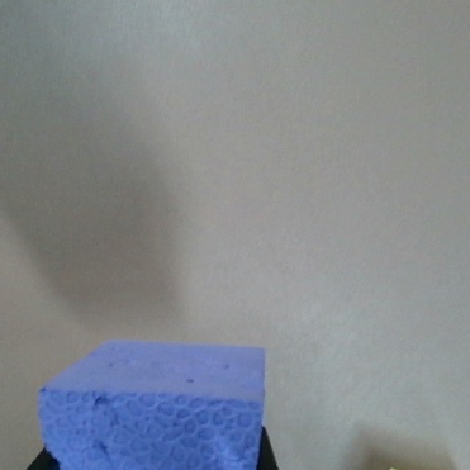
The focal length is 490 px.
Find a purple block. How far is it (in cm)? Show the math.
Pixel: (151, 423)
Edge pixels: (60, 459), (256, 459)
Size in pixels = 256 − 60 = 196 px
Actual size ≈ 5.2 cm
Distance = focal length × actual size / size in pixels = 490 × 5.2 / 196 = 13.0 cm
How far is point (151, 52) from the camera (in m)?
0.256
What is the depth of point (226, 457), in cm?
12.3
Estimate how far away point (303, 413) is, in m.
0.302
